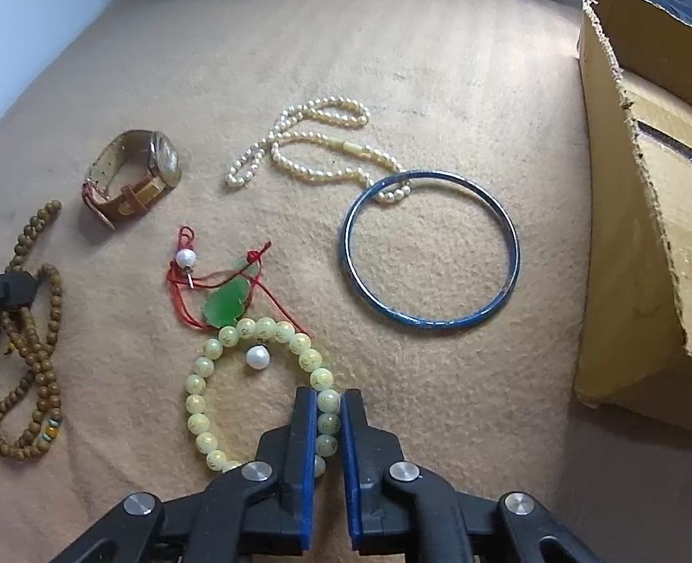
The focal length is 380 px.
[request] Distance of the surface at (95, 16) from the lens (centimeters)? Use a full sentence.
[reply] In this image, the depth of the surface at (95, 16) is roughly 38.1 cm.
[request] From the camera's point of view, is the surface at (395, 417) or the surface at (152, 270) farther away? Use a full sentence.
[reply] In terms of distance to the camera, between the surface at (152, 270) and the surface at (395, 417) the larger belongs to the surface at (152, 270).
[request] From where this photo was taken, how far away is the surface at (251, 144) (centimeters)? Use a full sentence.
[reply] The camera is separated from the surface at (251, 144) by 18.3 cm.
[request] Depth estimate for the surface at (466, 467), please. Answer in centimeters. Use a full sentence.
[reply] The surface at (466, 467) appears at a camera distance of 10.8 cm.
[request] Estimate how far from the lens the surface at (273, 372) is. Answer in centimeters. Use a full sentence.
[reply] The range from the camera to the surface at (273, 372) is 12.9 cm.
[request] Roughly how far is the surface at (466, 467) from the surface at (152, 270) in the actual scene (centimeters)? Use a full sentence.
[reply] A string stretched from the surface at (466, 467) to the surface at (152, 270) would measure 15.1 cm.
